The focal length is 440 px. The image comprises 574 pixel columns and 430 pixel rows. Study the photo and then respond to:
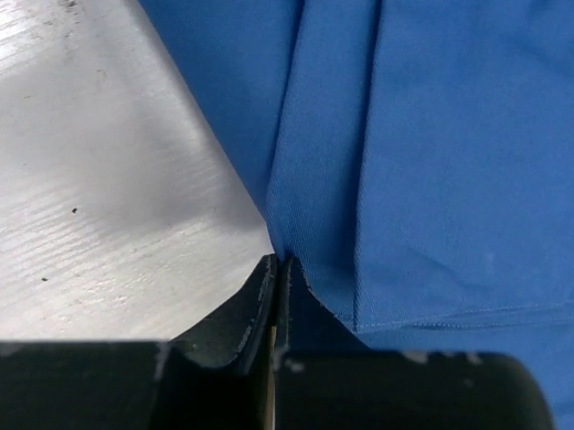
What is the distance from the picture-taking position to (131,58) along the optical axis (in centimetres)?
14.3

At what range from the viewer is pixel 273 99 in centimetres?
14.9

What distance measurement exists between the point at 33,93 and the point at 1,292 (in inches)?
2.84

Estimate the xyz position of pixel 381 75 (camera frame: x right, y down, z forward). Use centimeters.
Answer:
(3.4, -5.0, 15.5)

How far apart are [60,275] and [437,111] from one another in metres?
0.154

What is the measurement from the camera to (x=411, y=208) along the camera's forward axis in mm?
169

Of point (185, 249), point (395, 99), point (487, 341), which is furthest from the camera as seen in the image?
point (487, 341)

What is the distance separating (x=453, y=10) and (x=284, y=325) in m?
0.131

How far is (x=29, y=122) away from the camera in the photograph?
13.8 centimetres

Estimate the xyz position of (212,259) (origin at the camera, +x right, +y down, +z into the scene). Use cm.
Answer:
(-3.1, 1.9, 18.5)

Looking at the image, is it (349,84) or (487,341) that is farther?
(487,341)

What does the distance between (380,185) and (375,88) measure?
0.117 ft

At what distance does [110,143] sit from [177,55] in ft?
0.125

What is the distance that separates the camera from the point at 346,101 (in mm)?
155

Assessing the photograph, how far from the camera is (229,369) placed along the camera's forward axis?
0.046m

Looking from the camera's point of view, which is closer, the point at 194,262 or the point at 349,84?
the point at 349,84

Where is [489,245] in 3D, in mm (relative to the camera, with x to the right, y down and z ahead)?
(87, 13, 183)

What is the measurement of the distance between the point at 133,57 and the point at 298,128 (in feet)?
0.194

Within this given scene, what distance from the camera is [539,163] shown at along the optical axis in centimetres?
18.3

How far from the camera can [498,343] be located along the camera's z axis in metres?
0.201

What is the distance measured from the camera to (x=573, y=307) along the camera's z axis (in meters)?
0.197

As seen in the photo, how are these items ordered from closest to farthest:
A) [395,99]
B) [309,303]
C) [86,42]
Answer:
[309,303] < [86,42] < [395,99]

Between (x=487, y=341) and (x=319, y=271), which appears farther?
(x=487, y=341)
